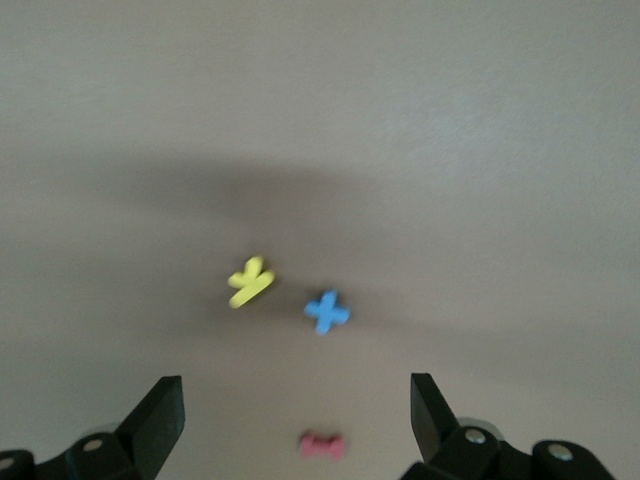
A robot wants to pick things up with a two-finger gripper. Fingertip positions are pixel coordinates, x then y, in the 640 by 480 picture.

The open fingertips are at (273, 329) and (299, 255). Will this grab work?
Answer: No

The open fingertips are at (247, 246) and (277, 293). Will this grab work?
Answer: Yes

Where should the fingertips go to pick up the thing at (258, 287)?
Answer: [[228, 256], [268, 302]]

